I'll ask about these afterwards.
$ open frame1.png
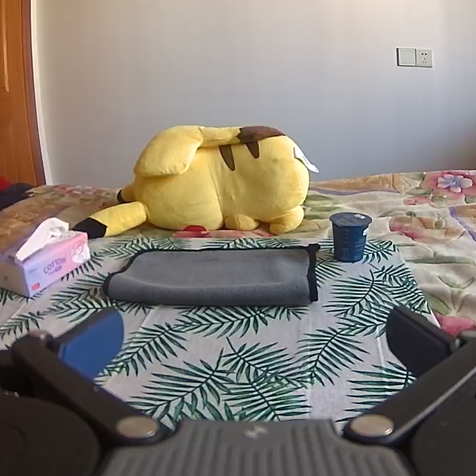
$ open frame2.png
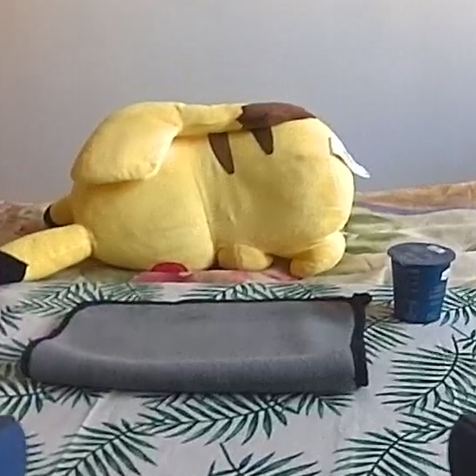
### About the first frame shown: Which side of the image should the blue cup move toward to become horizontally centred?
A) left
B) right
A

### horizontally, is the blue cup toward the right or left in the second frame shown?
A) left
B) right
B

